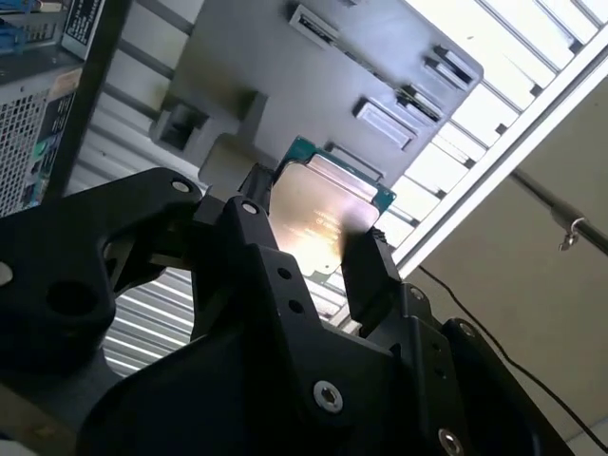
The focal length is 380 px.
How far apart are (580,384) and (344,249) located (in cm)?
242.1

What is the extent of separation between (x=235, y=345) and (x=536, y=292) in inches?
70.60

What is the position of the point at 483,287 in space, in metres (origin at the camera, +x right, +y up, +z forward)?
(0.737, -0.246, 1.531)

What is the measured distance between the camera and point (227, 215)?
0.102 meters

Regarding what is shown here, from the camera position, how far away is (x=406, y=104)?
30.3cm

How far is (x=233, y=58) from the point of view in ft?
0.990

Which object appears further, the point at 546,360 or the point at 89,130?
the point at 546,360

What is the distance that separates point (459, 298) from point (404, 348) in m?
1.625

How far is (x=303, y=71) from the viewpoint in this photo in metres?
0.308

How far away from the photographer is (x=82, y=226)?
0.075m

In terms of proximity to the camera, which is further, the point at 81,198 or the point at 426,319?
the point at 426,319

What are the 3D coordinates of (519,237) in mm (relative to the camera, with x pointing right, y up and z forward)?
(811, -40, 1400)

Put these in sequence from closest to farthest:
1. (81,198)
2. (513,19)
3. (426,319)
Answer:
1. (81,198)
2. (426,319)
3. (513,19)

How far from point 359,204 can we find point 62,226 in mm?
93

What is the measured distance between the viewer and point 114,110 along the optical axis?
12.89 inches

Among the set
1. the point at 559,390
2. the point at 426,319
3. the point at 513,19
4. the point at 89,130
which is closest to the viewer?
the point at 426,319

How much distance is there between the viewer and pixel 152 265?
10.0cm

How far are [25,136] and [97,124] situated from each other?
79 mm

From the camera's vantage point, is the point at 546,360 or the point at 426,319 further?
the point at 546,360

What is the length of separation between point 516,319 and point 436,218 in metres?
1.537

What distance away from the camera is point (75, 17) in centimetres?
27.2

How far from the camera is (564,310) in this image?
1614 mm

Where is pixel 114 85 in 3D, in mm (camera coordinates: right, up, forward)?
(-160, 121, 316)
